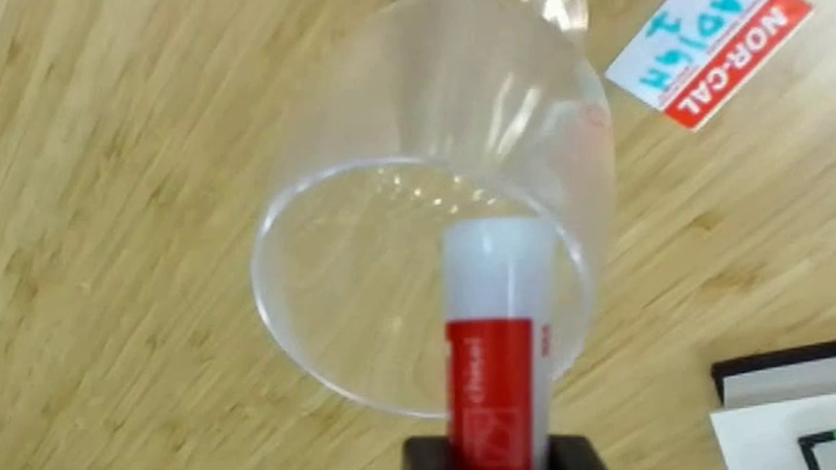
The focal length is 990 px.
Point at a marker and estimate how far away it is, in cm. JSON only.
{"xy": [496, 247], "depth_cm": 15.8}
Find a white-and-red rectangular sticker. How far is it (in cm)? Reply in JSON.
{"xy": [724, 20], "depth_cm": 30.7}
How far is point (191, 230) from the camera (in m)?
0.413
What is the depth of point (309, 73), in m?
0.348
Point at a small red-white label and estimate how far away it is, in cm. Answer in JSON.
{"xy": [490, 342], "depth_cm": 15.7}
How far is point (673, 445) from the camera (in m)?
0.448
